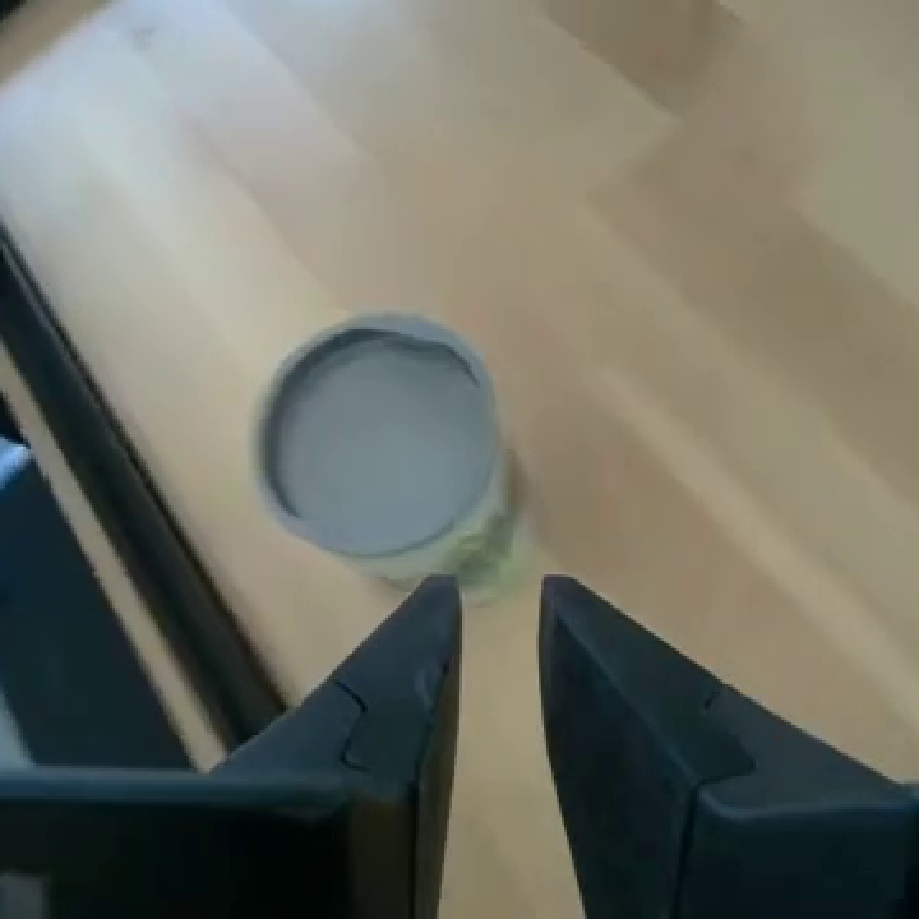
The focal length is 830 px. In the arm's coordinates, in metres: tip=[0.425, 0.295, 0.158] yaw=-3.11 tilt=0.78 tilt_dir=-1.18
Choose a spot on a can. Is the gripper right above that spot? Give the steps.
Can: at (381, 458)
Where the gripper would land: (631, 713)
Offset right in the image ≈ -0.048 m
Offset up in the image ≈ 0.058 m
Image right, in the arm's axes = (cos(yaw), sin(yaw)) = (cos(-3.11), sin(-3.11)) = (-1.000, -0.032)
Image up, in the arm's axes = (-sin(yaw), cos(yaw)) = (0.032, -1.000)
Move = offset right × image right + offset up × image up = -0.048 × (-1.000, -0.032) + 0.058 × (0.032, -1.000) = (0.050, -0.056) m
Target = tip + move = (0.425, 0.295) + (0.050, -0.056) = (0.475, 0.239) m
Distance to move = √(0.050² + (-0.056)²) = 0.075 m
Lined up (within 0.02 m)? 0.075 ≥ 0.02, so no
